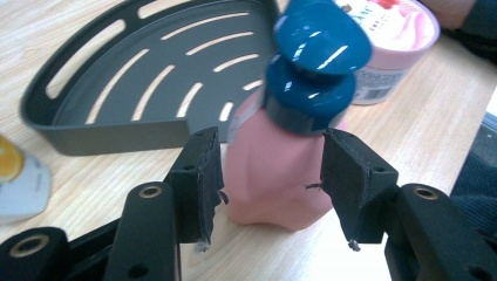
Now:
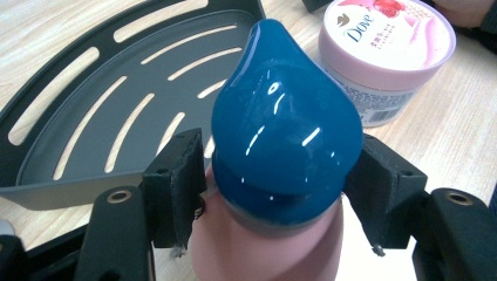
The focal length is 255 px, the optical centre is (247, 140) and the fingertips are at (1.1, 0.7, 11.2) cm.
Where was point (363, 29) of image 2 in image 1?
[363, 17]
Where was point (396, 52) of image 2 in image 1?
[390, 36]
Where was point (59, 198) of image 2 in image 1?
[90, 143]
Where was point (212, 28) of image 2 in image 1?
[227, 13]
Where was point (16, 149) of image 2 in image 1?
[52, 101]
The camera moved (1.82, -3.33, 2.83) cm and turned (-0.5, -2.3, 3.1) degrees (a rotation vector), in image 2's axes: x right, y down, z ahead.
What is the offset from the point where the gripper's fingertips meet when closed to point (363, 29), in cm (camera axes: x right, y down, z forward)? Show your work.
Same point in image 1: (363, 17)
Lens distortion: small
Without the rotation = (363, 17) rotated by (0.5, 2.3, -3.1) degrees = (369, 5)
Parallax in y = 5 - 29 = -24 px
Pixels from centre = 5 - 140 = -135 px
Depth = (focal length * move down - pixels from centre * move ahead) / parallax = (255 * (-3.33) - (-135) * 2.83) / (-24) = (-849.15 - (-382.05)) / (-24) = -467.1 / (-24) = 19.5 cm
Right of the camera: about 9.0 cm
Down from the camera: about -8.6 cm
Offset = (right, down, depth) - fingertips = (9.0, -8.6, 19.5) - (1.1, 0.7, 11.2) = (7.9, -9.3, 8.3) cm
Between the fingers? no
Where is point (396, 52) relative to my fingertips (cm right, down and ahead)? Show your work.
Same point in image 1: (390, 36)
Lens distortion: small
Without the rotation = (390, 36) rotated by (0.5, 2.3, -3.1) degrees = (398, 23)
Parallax in y = 23 - 52 = -29 px
Pixels from centre = 23 - 140 = -117 px
Depth = (focal length * move down - pixels from centre * move ahead) / parallax = (255 * (-3.33) - (-117) * 2.83) / (-29) = (-849.15 - (-331.11)) / (-29) = -518.04 / (-29) = 17.9 cm
Right of the camera: about 10.6 cm
Down from the camera: about -6.3 cm
Offset = (right, down, depth) - fingertips = (10.6, -6.3, 17.9) - (1.1, 0.7, 11.2) = (9.5, -7.0, 6.7) cm
Between the fingers? no
